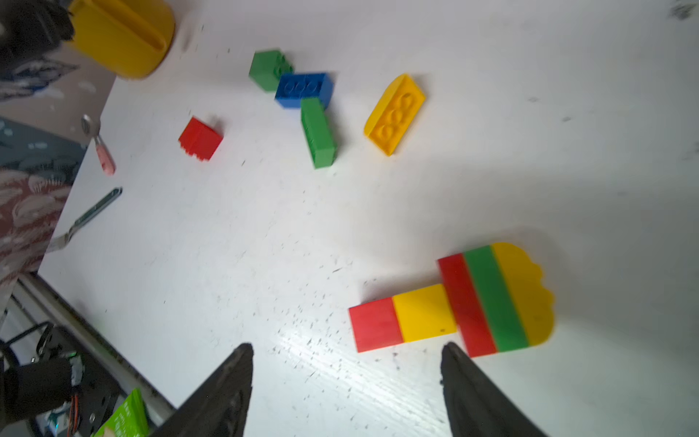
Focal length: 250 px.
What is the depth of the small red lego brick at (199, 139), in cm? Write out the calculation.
Actual size ~ 4.4 cm
Edges: (190, 155), (208, 126)
Size in the image = sqrt((208 - 190)**2 + (155 - 126)**2) = 34 px
Distance = focal length * actual size / size in the image = 250 * 4.4 / 34 = 32.4 cm
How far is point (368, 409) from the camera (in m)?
0.211
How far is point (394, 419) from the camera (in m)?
0.203
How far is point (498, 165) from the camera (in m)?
0.211
